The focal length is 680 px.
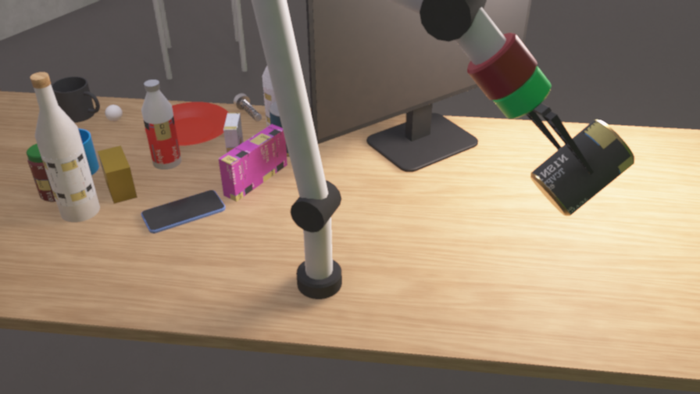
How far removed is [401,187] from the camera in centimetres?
144.7

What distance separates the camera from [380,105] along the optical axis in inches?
56.74

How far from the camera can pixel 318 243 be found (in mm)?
1126

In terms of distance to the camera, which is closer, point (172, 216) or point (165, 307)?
point (165, 307)

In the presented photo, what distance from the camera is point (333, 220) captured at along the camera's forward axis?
4.460ft

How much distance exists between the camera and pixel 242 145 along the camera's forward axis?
140.8cm

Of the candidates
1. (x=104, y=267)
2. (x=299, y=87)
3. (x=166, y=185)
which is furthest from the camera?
(x=166, y=185)

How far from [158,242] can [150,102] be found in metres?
0.307

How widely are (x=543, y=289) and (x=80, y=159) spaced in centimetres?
88.7

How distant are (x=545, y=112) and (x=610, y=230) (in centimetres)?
62.9

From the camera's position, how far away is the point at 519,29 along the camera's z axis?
157.0cm

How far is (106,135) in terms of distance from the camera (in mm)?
1618

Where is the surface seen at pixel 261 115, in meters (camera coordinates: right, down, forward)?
(-0.219, -0.202, 1.690)

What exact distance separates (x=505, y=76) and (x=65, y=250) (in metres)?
0.906

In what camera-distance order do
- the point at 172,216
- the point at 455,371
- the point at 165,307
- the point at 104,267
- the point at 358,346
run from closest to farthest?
the point at 358,346, the point at 165,307, the point at 104,267, the point at 172,216, the point at 455,371

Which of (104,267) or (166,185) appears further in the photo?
(166,185)

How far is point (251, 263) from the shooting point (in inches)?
49.60

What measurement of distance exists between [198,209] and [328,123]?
0.315 meters

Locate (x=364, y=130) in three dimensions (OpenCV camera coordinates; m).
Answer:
(0.034, -0.159, 1.632)

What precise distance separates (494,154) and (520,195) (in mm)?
158

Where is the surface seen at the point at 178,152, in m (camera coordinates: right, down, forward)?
(-0.377, -0.099, 1.505)

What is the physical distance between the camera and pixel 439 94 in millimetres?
1528
